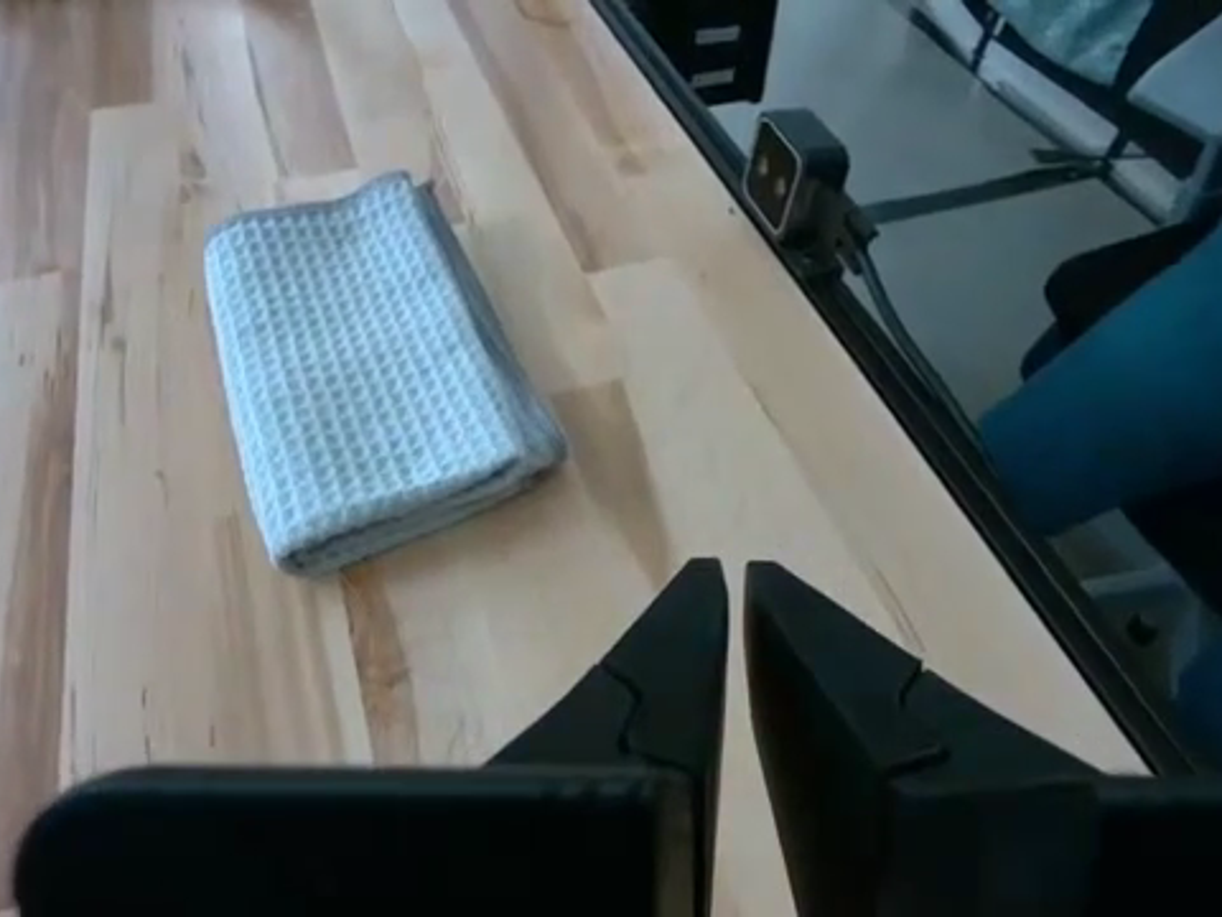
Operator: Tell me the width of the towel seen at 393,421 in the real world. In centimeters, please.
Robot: It's about 10.9 centimetres across.
